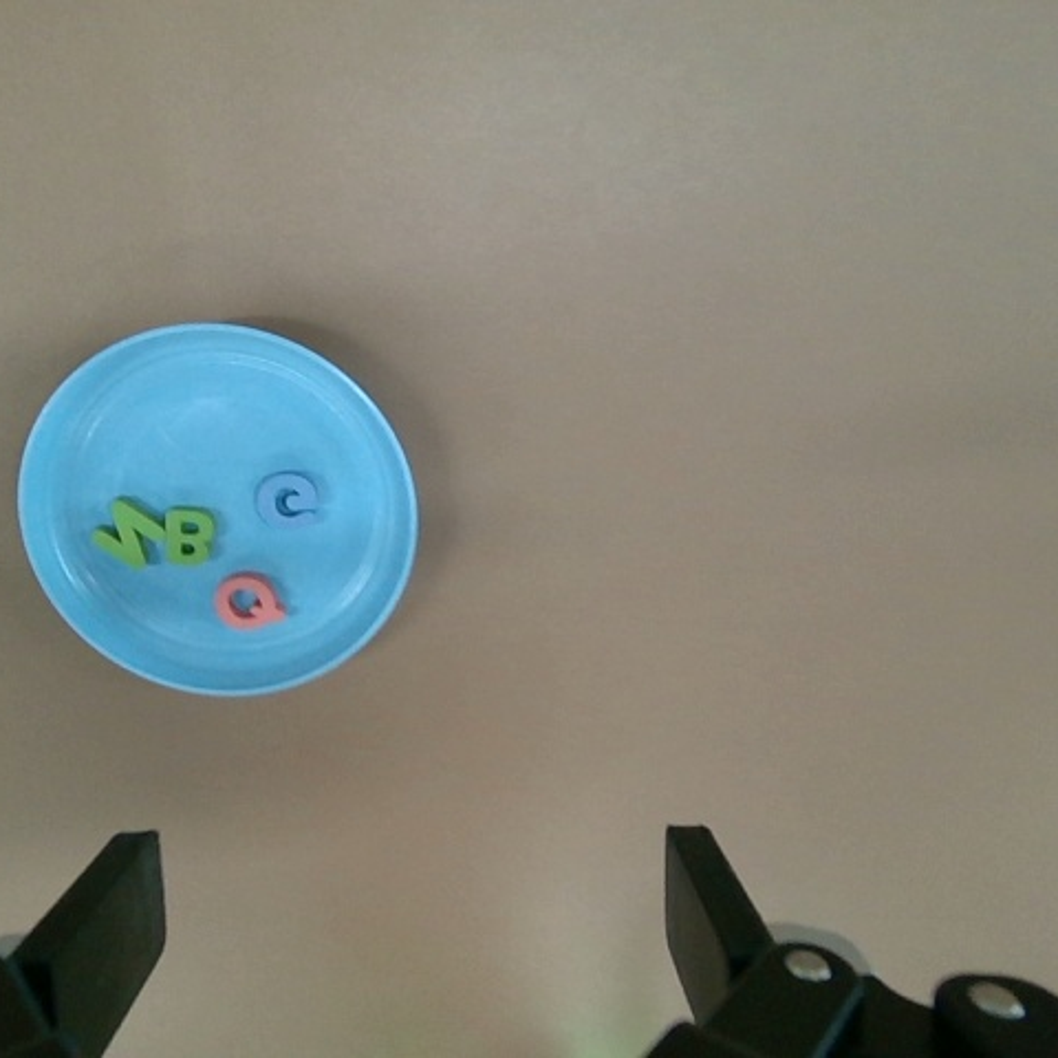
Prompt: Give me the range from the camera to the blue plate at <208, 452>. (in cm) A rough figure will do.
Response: approximately 44 centimeters

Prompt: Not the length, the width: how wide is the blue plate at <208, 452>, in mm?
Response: approximately 196 millimeters

